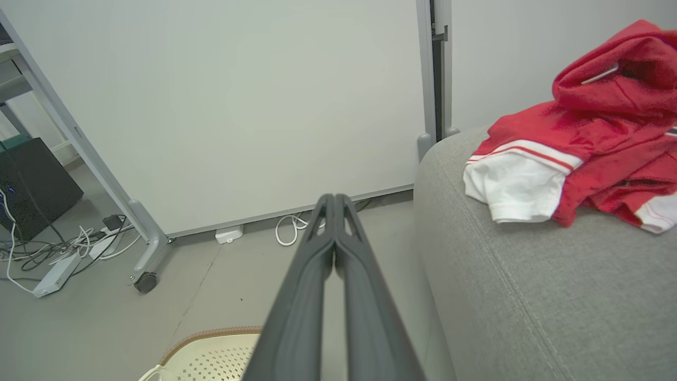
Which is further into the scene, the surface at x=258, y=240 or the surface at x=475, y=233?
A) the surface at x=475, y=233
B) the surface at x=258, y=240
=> B
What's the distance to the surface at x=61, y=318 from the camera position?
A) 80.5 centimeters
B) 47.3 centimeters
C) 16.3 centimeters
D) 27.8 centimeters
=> A
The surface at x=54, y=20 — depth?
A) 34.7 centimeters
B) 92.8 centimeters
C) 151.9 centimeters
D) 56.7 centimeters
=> D
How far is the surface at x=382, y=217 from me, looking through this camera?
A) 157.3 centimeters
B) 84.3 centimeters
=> B
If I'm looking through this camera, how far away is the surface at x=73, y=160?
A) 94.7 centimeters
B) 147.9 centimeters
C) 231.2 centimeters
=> C
